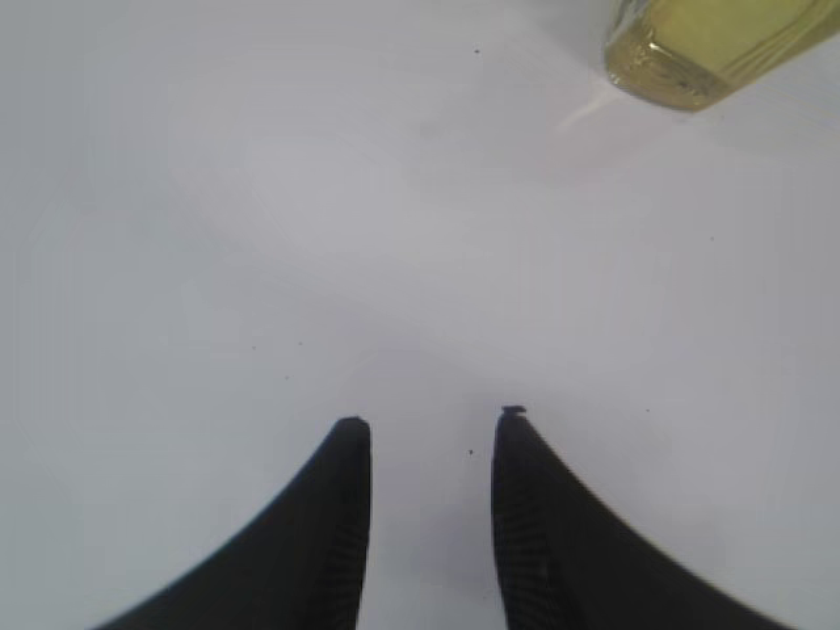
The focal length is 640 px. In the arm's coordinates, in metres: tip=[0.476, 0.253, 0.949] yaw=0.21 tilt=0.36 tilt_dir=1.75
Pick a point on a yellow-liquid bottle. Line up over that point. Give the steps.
Yellow-liquid bottle: pixel (680, 53)
Going straight down, the gripper lands at: (422, 356)
Gap right in the image ~ 0.104 m
Gap up in the image ~ 0.130 m
Image right, in the arm's axes = (cos(yaw), sin(yaw)) = (cos(0.21), sin(0.21)) = (0.978, 0.208)
Image up, in the arm's axes = (-sin(yaw), cos(yaw)) = (-0.208, 0.978)
Move = gap right * image right + gap up * image up = 0.104 * (0.978, 0.208) + 0.130 * (-0.208, 0.978) = (0.075, 0.149) m
Target = tip + move = (0.476, 0.253) + (0.075, 0.149) = (0.551, 0.402) m
Length of the move = sqrt(0.075**2 + 0.149**2) = 0.167 m
Lined up to begin with (within 0.02 m)? 0.167 >= 0.02, so no
